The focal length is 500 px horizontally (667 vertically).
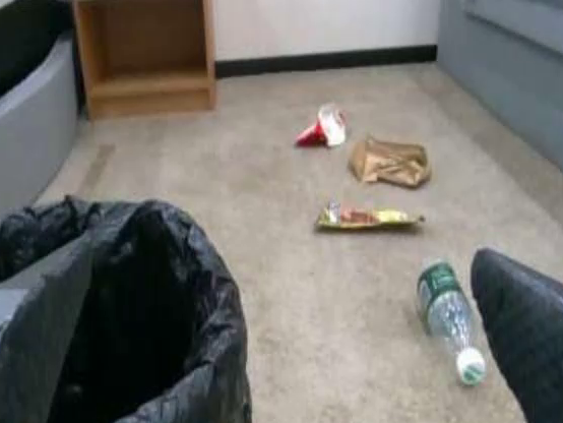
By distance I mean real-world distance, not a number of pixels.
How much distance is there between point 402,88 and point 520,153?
52.5 cm

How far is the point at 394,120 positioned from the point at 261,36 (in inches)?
24.87

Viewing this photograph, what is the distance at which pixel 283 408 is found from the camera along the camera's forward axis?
2.042 ft

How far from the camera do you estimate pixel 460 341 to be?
0.663 m

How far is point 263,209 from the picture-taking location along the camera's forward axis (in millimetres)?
1053

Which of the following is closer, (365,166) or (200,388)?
(200,388)

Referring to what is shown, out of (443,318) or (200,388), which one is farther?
(443,318)

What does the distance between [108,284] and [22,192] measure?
0.792m

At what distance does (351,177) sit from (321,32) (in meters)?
0.826

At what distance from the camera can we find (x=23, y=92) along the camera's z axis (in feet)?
3.604

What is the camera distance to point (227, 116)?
1.540 metres

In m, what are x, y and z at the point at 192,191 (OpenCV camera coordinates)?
(-0.206, -0.033, 1.133)

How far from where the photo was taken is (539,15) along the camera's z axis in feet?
3.919

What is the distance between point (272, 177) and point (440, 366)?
0.595m

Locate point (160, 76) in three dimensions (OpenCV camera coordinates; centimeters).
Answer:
(-40.3, -33.1, 163.4)

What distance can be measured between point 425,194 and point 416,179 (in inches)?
1.47

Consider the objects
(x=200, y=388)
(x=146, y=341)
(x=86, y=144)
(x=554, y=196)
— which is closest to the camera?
(x=200, y=388)

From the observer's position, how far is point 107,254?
0.386 metres

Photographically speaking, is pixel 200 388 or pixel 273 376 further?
pixel 273 376

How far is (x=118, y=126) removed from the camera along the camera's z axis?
4.871 ft

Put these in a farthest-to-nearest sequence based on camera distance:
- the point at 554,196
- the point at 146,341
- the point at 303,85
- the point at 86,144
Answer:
the point at 303,85 > the point at 86,144 > the point at 554,196 > the point at 146,341

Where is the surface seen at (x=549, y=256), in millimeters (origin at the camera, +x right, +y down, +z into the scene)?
(462, 61, 890)

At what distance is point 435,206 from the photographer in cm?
104.2
